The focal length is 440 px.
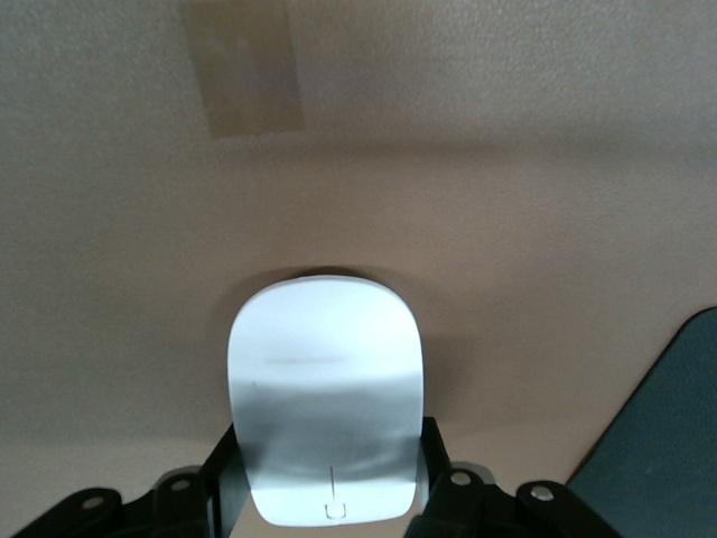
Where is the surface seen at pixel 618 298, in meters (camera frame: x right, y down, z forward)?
(0.085, 0.008, 0.142)

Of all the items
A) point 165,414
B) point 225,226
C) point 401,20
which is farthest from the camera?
point 165,414

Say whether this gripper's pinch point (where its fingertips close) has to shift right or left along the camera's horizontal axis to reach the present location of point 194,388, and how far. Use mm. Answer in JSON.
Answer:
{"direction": "left", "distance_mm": 48}

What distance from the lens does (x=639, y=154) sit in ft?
0.392

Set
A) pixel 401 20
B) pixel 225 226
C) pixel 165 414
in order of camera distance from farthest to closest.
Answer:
pixel 165 414 → pixel 225 226 → pixel 401 20

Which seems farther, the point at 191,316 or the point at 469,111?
the point at 191,316

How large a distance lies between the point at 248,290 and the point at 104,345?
0.052 meters

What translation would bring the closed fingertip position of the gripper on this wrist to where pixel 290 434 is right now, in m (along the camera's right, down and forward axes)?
(-0.012, -0.011, -0.026)

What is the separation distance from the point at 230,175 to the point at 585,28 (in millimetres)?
96

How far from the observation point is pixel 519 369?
155 mm

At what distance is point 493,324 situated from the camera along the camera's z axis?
144 mm

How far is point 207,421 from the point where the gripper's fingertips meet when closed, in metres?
0.047

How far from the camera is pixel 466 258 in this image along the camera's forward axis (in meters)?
0.132

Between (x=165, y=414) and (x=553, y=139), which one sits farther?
(x=165, y=414)

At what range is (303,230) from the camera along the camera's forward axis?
125mm

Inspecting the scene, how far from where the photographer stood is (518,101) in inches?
4.37

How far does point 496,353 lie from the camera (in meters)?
0.151

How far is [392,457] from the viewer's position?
0.145 metres

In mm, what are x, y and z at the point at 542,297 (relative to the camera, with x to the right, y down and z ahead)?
(59, 8, 141)

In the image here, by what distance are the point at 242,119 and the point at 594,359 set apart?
5.52 inches

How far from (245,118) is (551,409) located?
5.81 inches

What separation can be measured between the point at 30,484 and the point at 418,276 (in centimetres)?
17.2

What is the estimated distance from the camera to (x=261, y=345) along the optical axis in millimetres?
127

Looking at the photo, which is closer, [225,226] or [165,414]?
[225,226]

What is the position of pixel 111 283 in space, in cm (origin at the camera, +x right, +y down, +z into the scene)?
(-7.5, 0.3, 13.0)

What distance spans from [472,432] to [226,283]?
0.109 meters

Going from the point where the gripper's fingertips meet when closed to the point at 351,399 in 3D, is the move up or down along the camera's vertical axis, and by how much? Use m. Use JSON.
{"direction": "up", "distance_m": 0.023}
